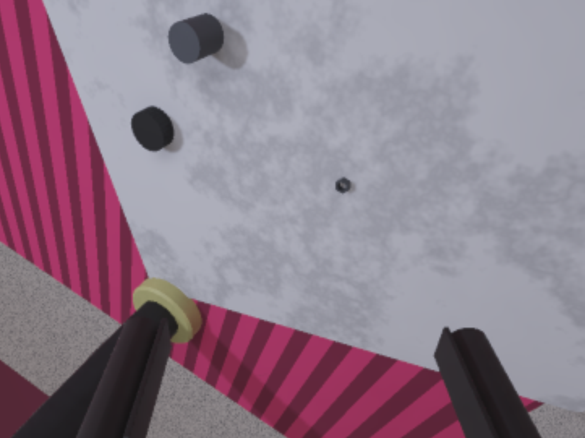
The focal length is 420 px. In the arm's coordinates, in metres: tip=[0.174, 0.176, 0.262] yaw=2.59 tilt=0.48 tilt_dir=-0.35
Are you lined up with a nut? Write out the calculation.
Nut: pixel (342, 188)
Spot straight below the gripper: (433, 119)
Offset right in the image ≈ -0.046 m
Offset up in the image ≈ -0.060 m
Image right, in the arm's axes = (cos(yaw), sin(yaw)) = (cos(2.59), sin(2.59)) = (-0.852, 0.524)
Image up, in the arm's axes = (-sin(yaw), cos(yaw)) = (-0.524, -0.852)
Move = offset right × image right + offset up × image up = -0.046 × (-0.852, 0.524) + (-0.060) × (-0.524, -0.852) = (0.071, 0.027) m
Goal = tip + move = (0.174, 0.176) + (0.071, 0.027) = (0.245, 0.203) m
Distance to move = √(0.071² + 0.027²) = 0.076 m
Lined up (within 0.02 m)? 0.076 ≥ 0.02, so no
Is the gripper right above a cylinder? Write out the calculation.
Cylinder: pixel (195, 38)
Spot straight below the gripper: (433, 119)
Offset right in the image ≈ -0.147 m
Offset up in the image ≈ 0.031 m
Image right, in the arm's axes = (cos(yaw), sin(yaw)) = (cos(2.59), sin(2.59)) = (-0.852, 0.524)
Image up, in the arm's axes = (-sin(yaw), cos(yaw)) = (-0.524, -0.852)
Move = offset right × image right + offset up × image up = -0.147 × (-0.852, 0.524) + 0.031 × (-0.524, -0.852) = (0.109, -0.103) m
Goal = tip + move = (0.174, 0.176) + (0.109, -0.103) = (0.283, 0.073) m
Distance to move = √(0.109² + (-0.103)²) = 0.150 m
Lined up (within 0.02 m)? 0.150 ≥ 0.02, so no
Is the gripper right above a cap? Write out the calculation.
Cap: pixel (153, 128)
Spot straight below the gripper: (433, 119)
Offset right in the image ≈ -0.207 m
Offset up in the image ≈ -0.047 m
Image right, in the arm's axes = (cos(yaw), sin(yaw)) = (cos(2.59), sin(2.59)) = (-0.852, 0.524)
Image up, in the arm's axes = (-sin(yaw), cos(yaw)) = (-0.524, -0.852)
Move = offset right × image right + offset up × image up = -0.207 × (-0.852, 0.524) + (-0.047) × (-0.524, -0.852) = (0.201, -0.068) m
Goal = tip + move = (0.174, 0.176) + (0.201, -0.068) = (0.375, 0.108) m
Distance to move = √(0.201² + (-0.068)²) = 0.212 m
Lined up (within 0.02 m)? 0.212 ≥ 0.02, so no
